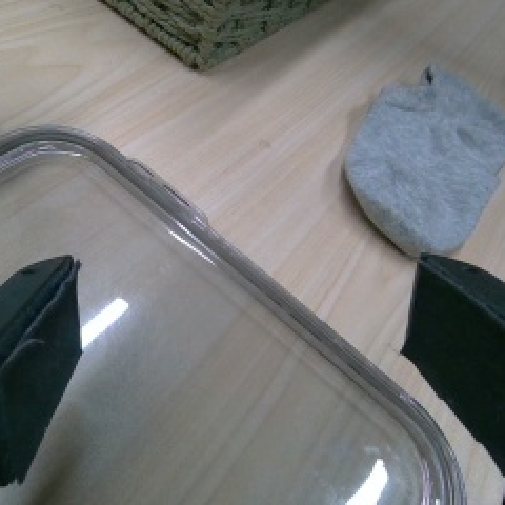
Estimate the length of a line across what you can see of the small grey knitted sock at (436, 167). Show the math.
True size ≈ 7.0 cm
Edges: (363, 127), (490, 197)
Size in pixels = sqrt((490 - 363)^2 + (197 - 127)^2) = 145 px
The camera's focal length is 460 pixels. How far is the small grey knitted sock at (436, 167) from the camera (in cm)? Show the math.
Distance from the camera = focal length * true size / size in pixels = 460 * 7.0 / 145 = 22.2 cm
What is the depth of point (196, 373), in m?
0.146
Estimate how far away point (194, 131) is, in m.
0.208
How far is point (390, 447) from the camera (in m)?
0.150
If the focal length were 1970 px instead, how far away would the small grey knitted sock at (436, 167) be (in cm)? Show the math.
Distance from the camera = focal length * true size / size in pixels = 1970 * 7.0 / 145 = 95.1 cm
